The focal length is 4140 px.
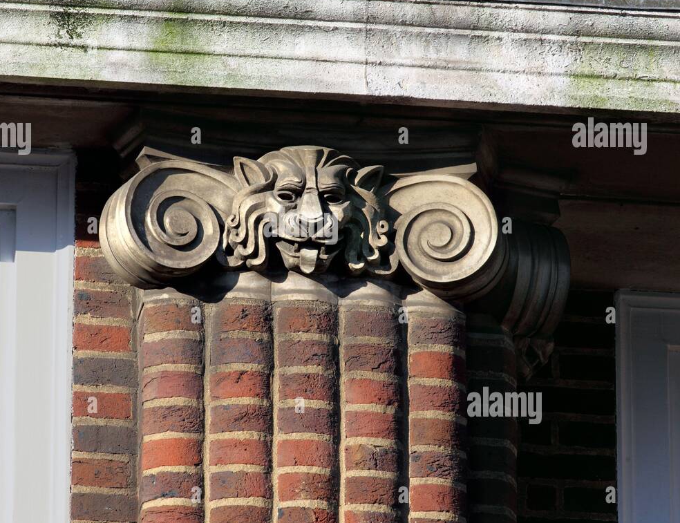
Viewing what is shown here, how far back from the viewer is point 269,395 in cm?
1033

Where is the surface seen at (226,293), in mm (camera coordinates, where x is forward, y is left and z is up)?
(10576, 291, -83)

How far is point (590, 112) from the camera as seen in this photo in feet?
35.2

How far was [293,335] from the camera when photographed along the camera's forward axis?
10429 millimetres

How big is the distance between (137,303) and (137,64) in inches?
29.2

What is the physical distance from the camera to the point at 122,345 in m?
10.9

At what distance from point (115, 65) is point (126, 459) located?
104 centimetres

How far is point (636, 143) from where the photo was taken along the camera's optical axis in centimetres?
1101

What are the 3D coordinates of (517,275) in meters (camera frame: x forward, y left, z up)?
(10.97, -0.47, -0.04)

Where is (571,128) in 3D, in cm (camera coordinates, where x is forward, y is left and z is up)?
(1096, -61, 35)

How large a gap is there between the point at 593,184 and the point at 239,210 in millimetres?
1381

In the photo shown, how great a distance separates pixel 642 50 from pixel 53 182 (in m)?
1.70

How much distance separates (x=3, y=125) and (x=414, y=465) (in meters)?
1.52

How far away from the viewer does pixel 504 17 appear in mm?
10652

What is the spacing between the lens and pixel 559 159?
1130cm

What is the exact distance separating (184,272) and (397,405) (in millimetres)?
649

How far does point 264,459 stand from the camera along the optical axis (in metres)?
10.2

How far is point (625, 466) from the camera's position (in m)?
12.0
